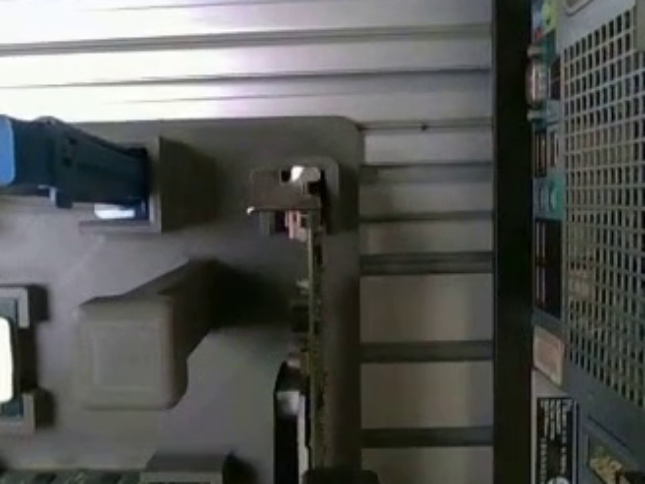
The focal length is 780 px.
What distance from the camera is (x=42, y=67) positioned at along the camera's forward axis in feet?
1.133

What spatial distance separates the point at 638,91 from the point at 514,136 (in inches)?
4.09

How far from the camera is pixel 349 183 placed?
13.40 inches

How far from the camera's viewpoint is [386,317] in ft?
1.144

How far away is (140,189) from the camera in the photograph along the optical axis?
0.299 metres

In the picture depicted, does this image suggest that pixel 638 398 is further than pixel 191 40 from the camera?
No

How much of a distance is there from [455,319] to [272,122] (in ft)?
0.389

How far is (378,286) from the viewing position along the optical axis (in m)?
0.348

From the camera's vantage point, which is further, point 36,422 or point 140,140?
point 36,422

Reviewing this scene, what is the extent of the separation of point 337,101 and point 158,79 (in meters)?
0.080

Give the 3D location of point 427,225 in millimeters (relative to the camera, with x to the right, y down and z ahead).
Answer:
(46, -7, 346)

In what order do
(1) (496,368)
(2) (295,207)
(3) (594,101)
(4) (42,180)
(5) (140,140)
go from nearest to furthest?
(4) (42,180) → (2) (295,207) → (3) (594,101) → (5) (140,140) → (1) (496,368)

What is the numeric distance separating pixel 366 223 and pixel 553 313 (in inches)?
3.56

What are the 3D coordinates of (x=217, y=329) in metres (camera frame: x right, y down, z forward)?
(-0.047, 0.039, 0.342)

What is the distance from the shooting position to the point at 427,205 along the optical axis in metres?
0.346

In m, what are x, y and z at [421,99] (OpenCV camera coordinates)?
(0.043, -0.062, 0.344)

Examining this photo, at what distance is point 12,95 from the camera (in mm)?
346

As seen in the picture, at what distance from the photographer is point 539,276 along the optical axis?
1.045ft

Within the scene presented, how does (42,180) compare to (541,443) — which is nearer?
(42,180)

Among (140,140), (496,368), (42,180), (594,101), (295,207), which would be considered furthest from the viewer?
(496,368)

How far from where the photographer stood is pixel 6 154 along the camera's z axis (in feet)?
0.584

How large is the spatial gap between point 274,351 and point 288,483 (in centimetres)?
8.2

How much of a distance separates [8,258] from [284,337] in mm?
129
